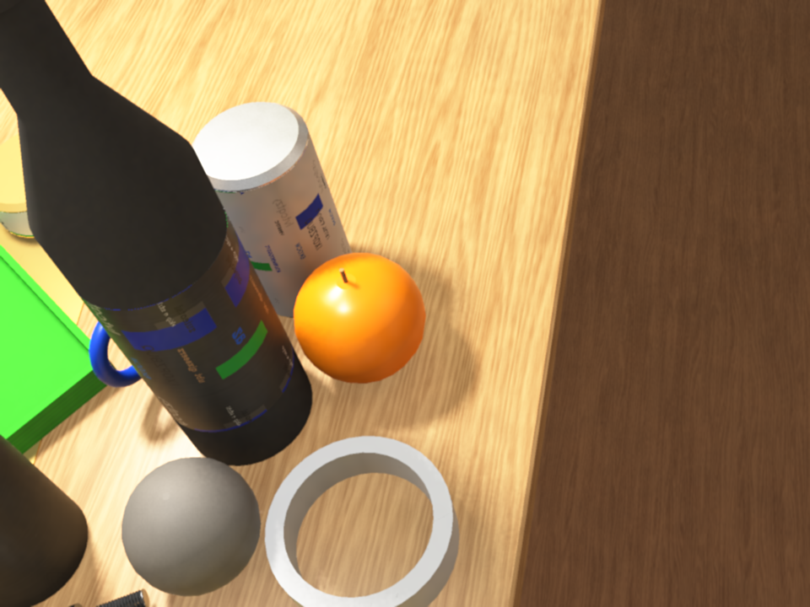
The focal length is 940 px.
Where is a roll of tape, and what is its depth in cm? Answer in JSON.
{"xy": [342, 468], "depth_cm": 49.8}
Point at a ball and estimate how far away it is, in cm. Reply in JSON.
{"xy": [191, 526], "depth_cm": 43.7}
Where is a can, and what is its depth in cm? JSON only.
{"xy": [273, 195], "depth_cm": 49.0}
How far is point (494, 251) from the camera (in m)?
0.581
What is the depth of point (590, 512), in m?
1.273
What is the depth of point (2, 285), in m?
0.635
